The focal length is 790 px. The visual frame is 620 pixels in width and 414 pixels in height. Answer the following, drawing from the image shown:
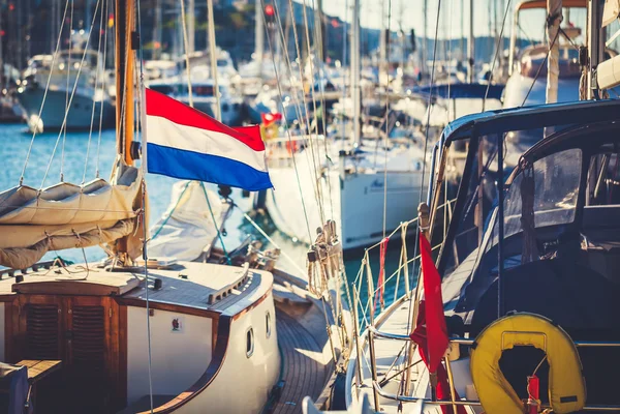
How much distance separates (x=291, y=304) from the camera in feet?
39.6

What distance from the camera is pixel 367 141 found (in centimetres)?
2786

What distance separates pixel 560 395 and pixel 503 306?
2.63ft

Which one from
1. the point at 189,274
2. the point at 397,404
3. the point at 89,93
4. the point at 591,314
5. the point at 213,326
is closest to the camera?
the point at 591,314

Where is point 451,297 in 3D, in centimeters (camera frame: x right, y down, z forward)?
(107, 68, 600)

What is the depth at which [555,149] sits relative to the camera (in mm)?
5910

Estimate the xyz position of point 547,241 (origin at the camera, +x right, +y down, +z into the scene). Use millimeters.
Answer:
(1737, 254, 5812)

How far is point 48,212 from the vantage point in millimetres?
7844

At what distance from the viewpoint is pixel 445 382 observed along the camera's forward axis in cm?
562

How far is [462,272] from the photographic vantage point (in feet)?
19.7

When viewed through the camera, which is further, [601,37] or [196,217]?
[196,217]

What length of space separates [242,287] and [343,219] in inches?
479

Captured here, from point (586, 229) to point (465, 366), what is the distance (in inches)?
55.3

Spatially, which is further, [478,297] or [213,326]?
[213,326]

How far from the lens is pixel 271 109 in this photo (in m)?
53.5

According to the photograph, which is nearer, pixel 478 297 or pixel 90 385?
pixel 478 297

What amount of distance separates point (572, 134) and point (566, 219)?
649mm

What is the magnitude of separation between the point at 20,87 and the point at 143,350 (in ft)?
181

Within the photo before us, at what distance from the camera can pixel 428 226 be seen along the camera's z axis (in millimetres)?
5566

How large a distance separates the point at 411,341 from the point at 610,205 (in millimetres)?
1846

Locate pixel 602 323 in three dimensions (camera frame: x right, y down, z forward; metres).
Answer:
(2.10, 0.83, 5.69)

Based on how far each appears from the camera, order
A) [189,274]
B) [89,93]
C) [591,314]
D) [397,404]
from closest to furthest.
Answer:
[591,314]
[397,404]
[189,274]
[89,93]

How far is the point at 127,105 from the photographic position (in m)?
9.69
